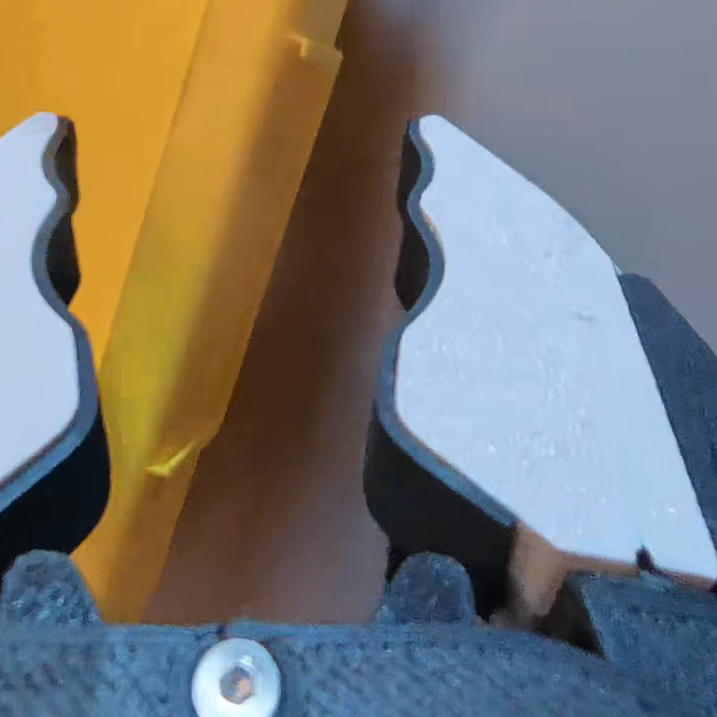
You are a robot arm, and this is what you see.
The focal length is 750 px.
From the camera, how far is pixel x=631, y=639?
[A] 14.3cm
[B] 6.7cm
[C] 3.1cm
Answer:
B
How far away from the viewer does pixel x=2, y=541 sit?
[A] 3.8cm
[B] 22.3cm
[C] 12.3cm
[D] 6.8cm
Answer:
D
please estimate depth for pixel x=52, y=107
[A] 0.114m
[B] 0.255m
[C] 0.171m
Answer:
C
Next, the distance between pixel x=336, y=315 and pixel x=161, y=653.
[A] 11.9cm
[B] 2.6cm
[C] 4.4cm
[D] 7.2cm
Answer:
A
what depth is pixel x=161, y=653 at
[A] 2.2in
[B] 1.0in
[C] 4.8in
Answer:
A
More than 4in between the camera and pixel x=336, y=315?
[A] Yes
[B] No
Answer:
A
